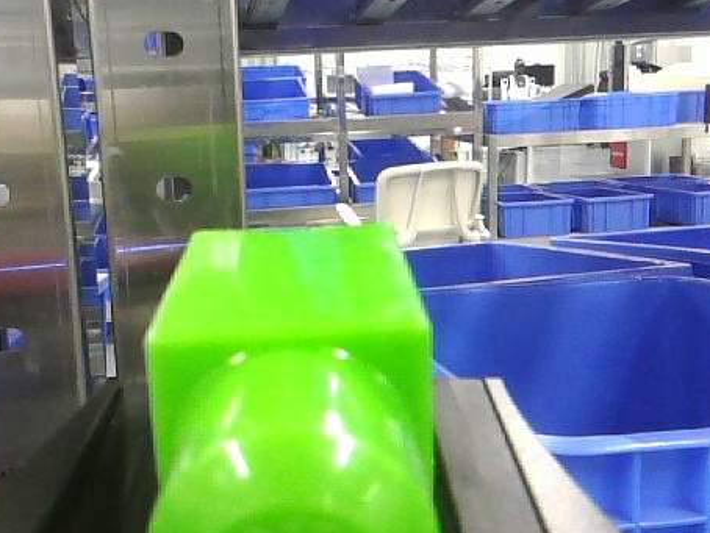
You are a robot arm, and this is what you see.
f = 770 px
**What's the camera's distance to the spot at (58, 452)?
1: 0.033 m
2: 0.093 m
3: 0.157 m
4: 0.055 m**
2

**Can you tell how much farther the camera is from the spot at (702, 30) than from the bright green block at (293, 325)?
1: 2.016 m
2: 1.027 m**
2

**Tell me how far it is between the open blue bin at (651, 389) and the spot at (343, 410).
1: 0.689 m
2: 0.478 m**
1

**Give me the range from the camera to the open blue bin at (651, 389).
1: 0.713 m
2: 1.146 m**
1

**How far away does the spot at (224, 504) sit from the point where this was shot?
1: 0.114 m
2: 0.076 m
3: 0.050 m**
2

